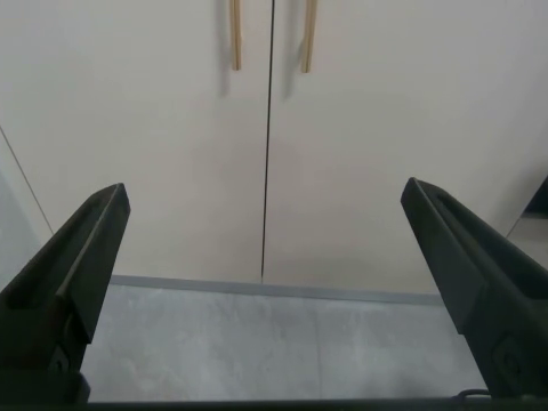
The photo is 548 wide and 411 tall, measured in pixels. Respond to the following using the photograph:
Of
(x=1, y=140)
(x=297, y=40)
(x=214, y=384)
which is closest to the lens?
(x=297, y=40)

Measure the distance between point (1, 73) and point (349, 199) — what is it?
48.8cm

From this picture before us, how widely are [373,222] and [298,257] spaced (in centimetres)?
14.2

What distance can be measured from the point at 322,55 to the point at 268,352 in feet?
1.77

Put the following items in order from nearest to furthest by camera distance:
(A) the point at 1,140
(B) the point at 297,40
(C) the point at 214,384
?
(B) the point at 297,40
(A) the point at 1,140
(C) the point at 214,384

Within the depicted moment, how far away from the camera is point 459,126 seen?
470mm

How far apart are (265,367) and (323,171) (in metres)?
0.40

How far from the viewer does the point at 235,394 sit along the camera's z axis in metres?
0.66

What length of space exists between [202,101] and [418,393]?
63.3 centimetres

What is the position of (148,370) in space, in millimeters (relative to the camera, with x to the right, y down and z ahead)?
(-235, 310, 668)

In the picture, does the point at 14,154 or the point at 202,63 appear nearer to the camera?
the point at 202,63

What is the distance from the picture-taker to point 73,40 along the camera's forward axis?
39.9 centimetres

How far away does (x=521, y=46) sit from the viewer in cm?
40.6

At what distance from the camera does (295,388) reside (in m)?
0.67

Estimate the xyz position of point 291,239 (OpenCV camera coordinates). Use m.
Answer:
(0.027, 0.055, 0.614)

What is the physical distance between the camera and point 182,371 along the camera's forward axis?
67.3cm

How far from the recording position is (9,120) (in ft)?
1.53

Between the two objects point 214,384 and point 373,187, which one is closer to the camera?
point 373,187

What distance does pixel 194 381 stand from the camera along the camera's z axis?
2.177 ft

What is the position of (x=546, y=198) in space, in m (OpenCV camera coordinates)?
(0.380, -0.010, 0.550)

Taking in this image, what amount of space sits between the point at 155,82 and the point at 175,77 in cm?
2.6

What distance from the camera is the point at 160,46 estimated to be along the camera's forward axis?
40.3 cm

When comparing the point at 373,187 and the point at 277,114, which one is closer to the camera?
the point at 277,114
